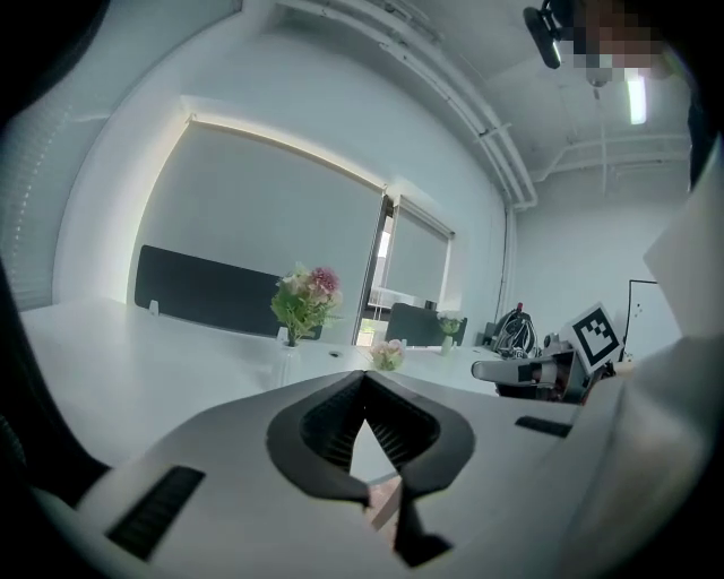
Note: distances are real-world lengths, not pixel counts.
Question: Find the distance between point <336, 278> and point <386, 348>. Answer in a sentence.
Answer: The actual distance between point <336, 278> and point <386, 348> is close to 41.5cm.

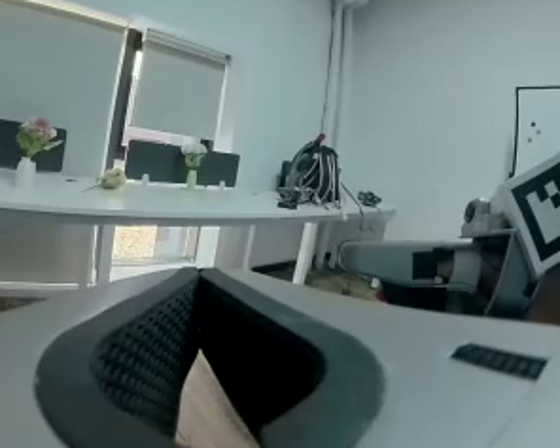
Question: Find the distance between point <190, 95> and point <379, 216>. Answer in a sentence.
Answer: The actual distance between point <190, 95> and point <379, 216> is close to 171.5cm.

